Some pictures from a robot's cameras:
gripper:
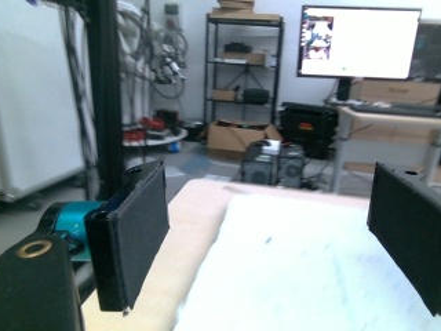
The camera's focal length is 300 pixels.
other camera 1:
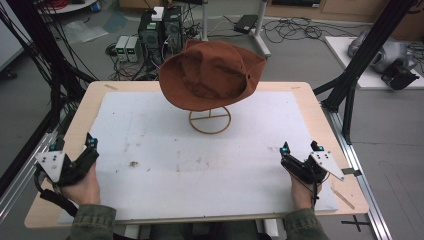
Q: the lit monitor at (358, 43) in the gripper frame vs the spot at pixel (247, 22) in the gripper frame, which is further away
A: The spot at pixel (247, 22) in the gripper frame is farther.
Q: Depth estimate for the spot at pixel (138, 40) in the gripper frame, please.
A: About 2.62 meters from the camera.
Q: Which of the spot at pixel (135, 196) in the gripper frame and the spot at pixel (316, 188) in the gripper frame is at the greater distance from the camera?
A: It would be the spot at pixel (316, 188) in the gripper frame.
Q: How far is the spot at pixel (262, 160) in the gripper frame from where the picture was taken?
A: 1.56 meters.
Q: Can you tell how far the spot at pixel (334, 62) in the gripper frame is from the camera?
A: I'd estimate 1.60 meters.
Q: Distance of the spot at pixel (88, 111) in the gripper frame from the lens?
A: Looks like 1.09 meters.
